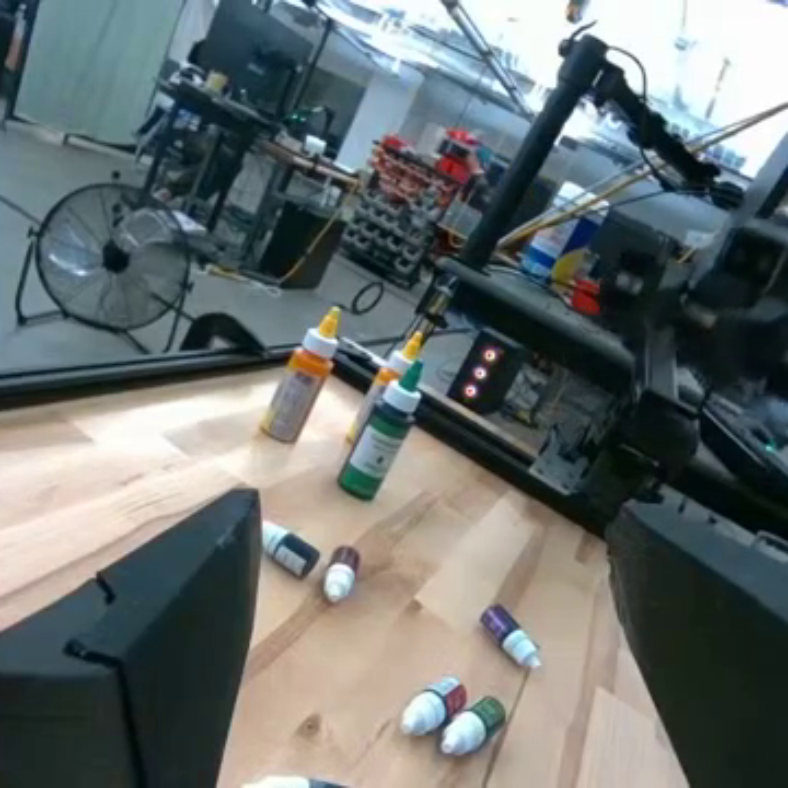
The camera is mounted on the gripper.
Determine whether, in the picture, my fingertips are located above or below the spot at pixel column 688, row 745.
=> above
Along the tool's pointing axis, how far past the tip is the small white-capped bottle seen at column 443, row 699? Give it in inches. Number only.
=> 7.7
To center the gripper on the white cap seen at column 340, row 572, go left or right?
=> left
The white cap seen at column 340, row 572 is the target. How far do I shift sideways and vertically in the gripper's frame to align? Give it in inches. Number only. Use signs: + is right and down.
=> (-1.4, 7.6)
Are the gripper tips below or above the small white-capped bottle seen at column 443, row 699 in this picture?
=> above
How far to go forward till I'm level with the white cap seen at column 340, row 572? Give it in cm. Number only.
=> 27.9
